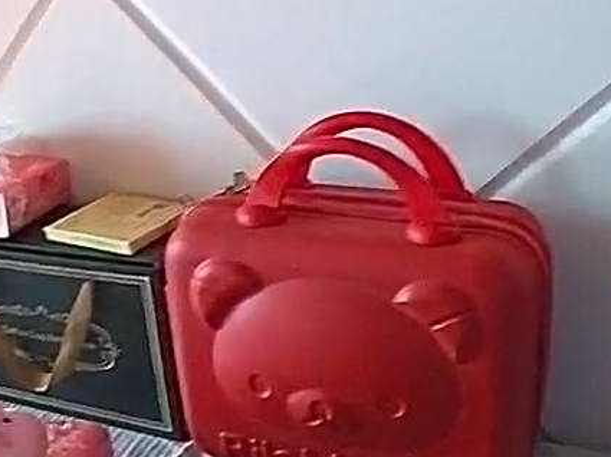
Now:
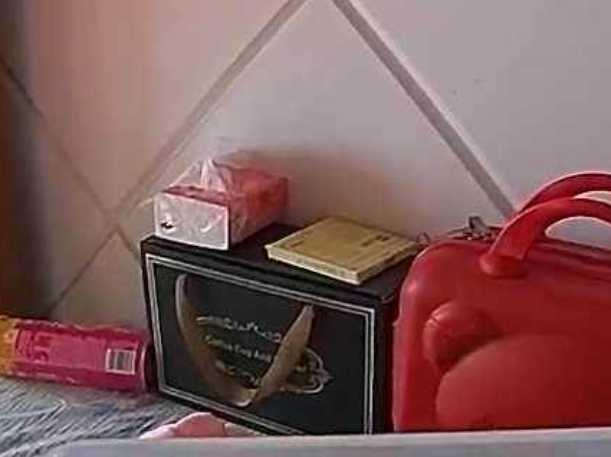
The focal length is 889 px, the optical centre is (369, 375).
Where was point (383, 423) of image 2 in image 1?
[172, 389]
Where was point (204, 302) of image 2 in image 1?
out of view
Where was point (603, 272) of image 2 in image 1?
[361, 209]
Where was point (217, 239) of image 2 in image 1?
out of view
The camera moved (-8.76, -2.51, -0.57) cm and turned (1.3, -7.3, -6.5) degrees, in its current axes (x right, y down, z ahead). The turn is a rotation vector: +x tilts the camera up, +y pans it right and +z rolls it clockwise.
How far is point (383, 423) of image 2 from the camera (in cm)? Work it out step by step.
In image 1: (172, 389)
Lens distortion: small
Without the rotation = (172, 389) rotated by (-1.3, 7.3, 6.5) degrees = (286, 393)
Disparity in x = 286 - 383 = -97 px
Pixels from centre = 286 - 369 = -83 px
Depth = (focal length × move right - pixels from centre × move ahead) / disparity = (889 × (-8.76) - (-83) × (-0.57)) / (-97) = (-7787.64 - 47.31) / (-97) = -7834.95 / (-97) = 80.8 cm
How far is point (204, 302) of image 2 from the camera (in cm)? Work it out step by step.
In image 1: out of view, so can't triangulate
Depth by eye ≈ 85.3 cm
